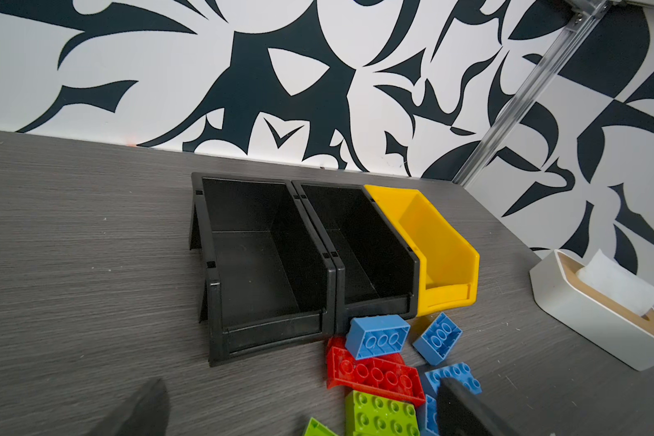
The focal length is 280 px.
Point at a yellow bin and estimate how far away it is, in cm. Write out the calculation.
Position in the image: (447, 254)
Opposite edges: (409, 189), (457, 307)
Span in pixels = sqrt((457 - 409)^2 + (307 - 189)^2) = 127 px
Physical span: about 18.9 cm
Distance from the camera = focal length * physical span / span in pixels = 280 * 18.9 / 127 = 41.7 cm
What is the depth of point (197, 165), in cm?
46.8
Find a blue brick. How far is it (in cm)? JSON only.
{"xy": [436, 342], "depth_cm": 33.3}
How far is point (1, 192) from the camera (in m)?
0.31
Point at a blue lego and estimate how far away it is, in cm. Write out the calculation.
Position in the image: (378, 335)
Opposite edges: (376, 316), (379, 355)
Span in pixels = sqrt((379 - 376)^2 + (355 - 316)^2) = 39 px
Physical span: about 4.1 cm
Distance from the camera = focal length * physical span / span in pixels = 280 * 4.1 / 39 = 29.4 cm
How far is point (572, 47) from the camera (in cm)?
62.0
